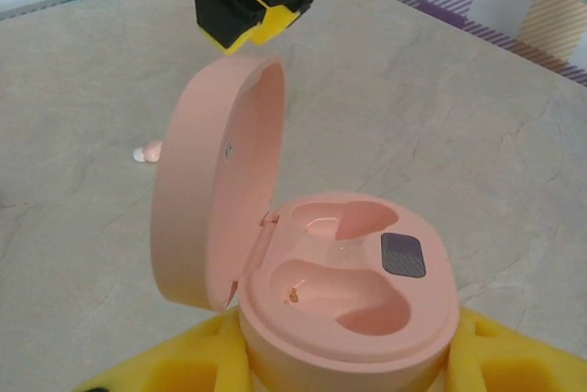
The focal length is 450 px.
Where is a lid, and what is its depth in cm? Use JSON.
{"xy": [221, 149], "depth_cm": 6.2}
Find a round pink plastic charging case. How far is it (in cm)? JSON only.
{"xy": [341, 275], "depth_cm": 8.2}
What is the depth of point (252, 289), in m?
0.07
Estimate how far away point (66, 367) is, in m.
0.27
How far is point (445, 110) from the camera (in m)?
0.52
